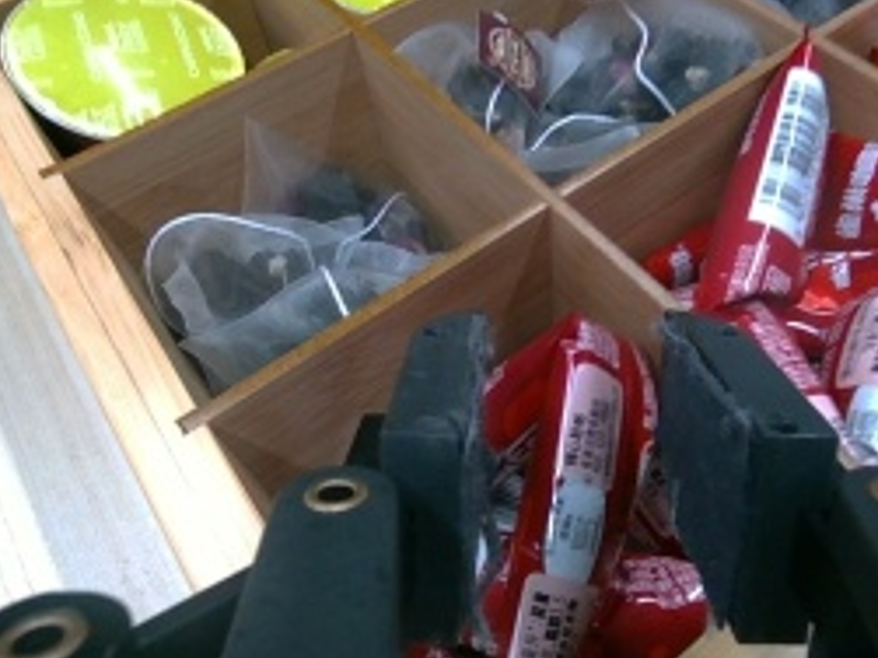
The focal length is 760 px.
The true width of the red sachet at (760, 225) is 16 mm.
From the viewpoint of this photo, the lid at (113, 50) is 181 mm away.
